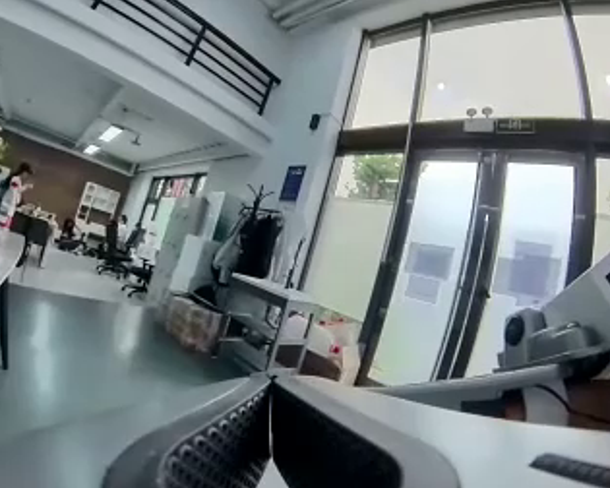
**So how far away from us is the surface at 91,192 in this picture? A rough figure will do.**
The camera is separated from the surface at 91,192 by 5.64 m.

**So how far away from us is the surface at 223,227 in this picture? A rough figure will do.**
The camera is separated from the surface at 223,227 by 3.96 m.

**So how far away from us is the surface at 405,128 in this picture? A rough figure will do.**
The camera is separated from the surface at 405,128 by 3.13 m.

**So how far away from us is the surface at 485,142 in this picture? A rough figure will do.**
The camera is separated from the surface at 485,142 by 2.56 m.

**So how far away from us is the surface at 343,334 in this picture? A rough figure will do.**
The camera is separated from the surface at 343,334 by 2.74 m.

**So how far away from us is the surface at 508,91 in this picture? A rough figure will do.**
The camera is separated from the surface at 508,91 by 2.57 m.

